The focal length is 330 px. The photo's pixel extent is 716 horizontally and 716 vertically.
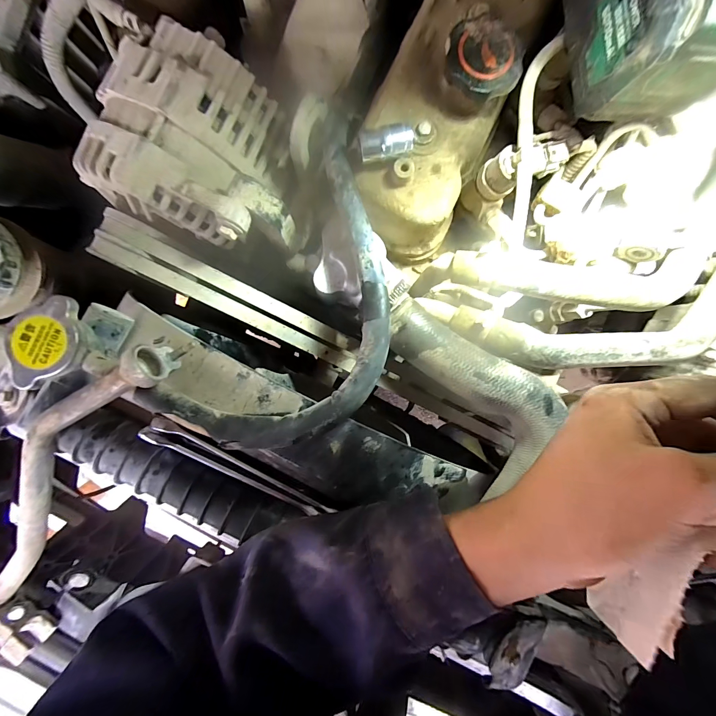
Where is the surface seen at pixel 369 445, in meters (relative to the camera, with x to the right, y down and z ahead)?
(0.008, 0.063, 0.235)

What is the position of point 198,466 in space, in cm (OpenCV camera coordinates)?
(-12.1, 8.2, 24.8)

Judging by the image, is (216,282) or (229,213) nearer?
(229,213)

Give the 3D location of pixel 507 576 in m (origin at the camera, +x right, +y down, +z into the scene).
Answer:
(0.068, 0.099, 0.148)

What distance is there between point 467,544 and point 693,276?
302 millimetres

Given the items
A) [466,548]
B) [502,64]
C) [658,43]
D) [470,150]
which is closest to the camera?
[466,548]

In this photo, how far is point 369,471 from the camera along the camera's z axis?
9.23 inches

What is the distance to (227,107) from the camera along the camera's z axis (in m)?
0.242

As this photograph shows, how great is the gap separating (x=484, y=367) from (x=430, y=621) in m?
0.158

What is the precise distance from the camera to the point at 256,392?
224 mm

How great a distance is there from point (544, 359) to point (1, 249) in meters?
0.436

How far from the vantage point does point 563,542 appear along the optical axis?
5.37 inches

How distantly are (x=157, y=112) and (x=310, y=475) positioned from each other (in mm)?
272

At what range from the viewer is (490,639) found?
0.244m

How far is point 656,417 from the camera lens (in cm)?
15.1

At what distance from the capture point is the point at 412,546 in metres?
0.165

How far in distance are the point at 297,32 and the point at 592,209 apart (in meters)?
0.284

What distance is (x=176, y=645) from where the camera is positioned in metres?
0.183

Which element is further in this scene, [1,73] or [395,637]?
[1,73]

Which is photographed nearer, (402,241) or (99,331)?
(99,331)

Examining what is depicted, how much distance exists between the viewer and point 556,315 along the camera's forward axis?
0.359 m

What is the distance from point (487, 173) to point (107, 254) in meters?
0.305

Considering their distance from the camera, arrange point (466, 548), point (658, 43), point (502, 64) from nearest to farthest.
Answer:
1. point (466, 548)
2. point (658, 43)
3. point (502, 64)
